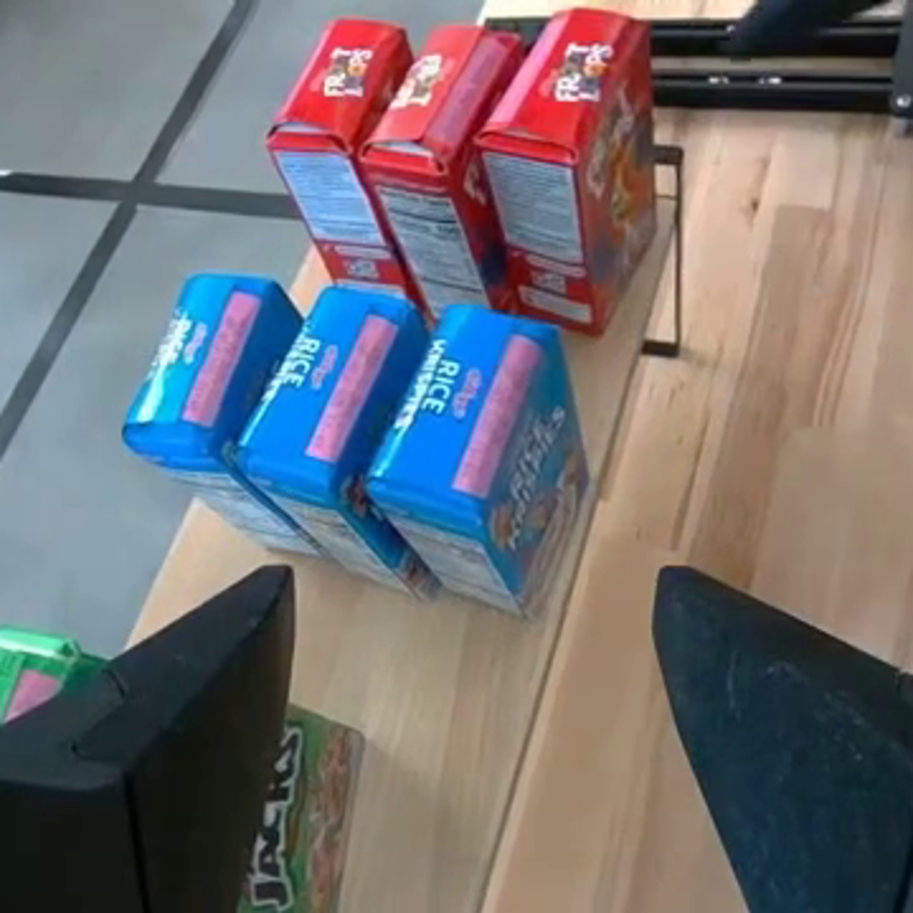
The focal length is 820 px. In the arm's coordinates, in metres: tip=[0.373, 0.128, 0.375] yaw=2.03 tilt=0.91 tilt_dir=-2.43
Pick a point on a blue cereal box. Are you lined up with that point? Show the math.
Blue cereal box: pixel (475, 483)
Going straight down, the gripper lands at: (659, 846)
Error right in the picture: about -0.026 m
Error up in the picture: about 0.079 m
Picture right, in the arm's axes = (cos(yaw), sin(yaw)) = (cos(2.03), sin(2.03)) = (-0.443, 0.896)
Picture up, in the arm's axes = (-sin(yaw), cos(yaw)) = (-0.896, -0.443)
Move = error right * picture right + error up * picture up = -0.026 * (-0.443, 0.896) + 0.079 * (-0.896, -0.443) = (-0.059, -0.058) m
Goal = tip + move = (0.373, 0.128) + (-0.059, -0.058) = (0.314, 0.070) m
Distance to move = sqrt((-0.059)^2 + (-0.058)^2) = 0.083 m
Lined up (within 0.02 m)? 0.083 >= 0.02, so no
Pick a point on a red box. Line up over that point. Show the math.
Red box: pixel (419, 163)
Going straight down, the gripper lands at: (659, 846)
Error right in the picture: about -0.041 m
Error up in the picture: about 0.217 m
Picture right, in the arm's axes = (cos(yaw), sin(yaw)) = (cos(2.03), sin(2.03)) = (-0.443, 0.896)
Picture up, in the arm's axes = (-sin(yaw), cos(yaw)) = (-0.896, -0.443)
Move = error right * picture right + error up * picture up = -0.041 * (-0.443, 0.896) + 0.217 * (-0.896, -0.443) = (-0.176, -0.133) m
Goal = tip + move = (0.373, 0.128) + (-0.176, -0.133) = (0.197, -0.005) m
Distance to move = sqrt((-0.176)^2 + (-0.133)^2) = 0.221 m
Lined up already (within 0.02 m)? 0.221 >= 0.02, so no
